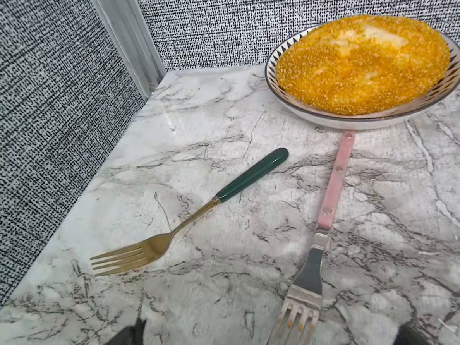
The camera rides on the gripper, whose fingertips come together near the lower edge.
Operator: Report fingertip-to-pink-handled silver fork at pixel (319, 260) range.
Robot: 10.3 cm.
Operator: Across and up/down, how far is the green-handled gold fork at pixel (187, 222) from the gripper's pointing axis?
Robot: Left by 6.4 cm / down by 3.9 cm.
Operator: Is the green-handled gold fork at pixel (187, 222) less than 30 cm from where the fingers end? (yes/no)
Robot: yes
